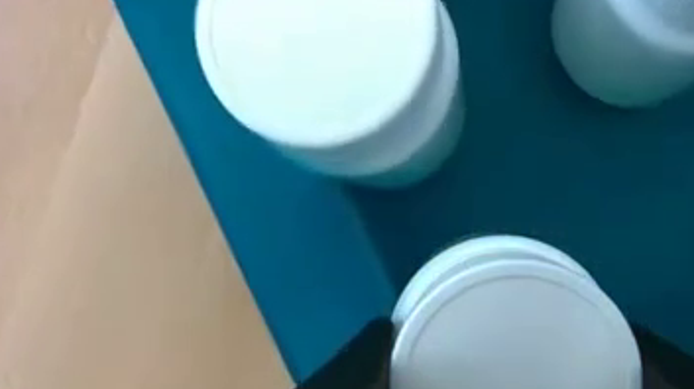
[INFO] depth diff the point at (227, 183) - the point at (602, 50): 41 mm
[INFO] measured depth of the point at (362, 63): 91 mm
[INFO] the point at (48, 91) observed depth: 182 mm
[INFO] distance camera to the point at (419, 215): 160 mm
[INFO] 3D distance between the point at (97, 28) and the point at (602, 50): 129 mm
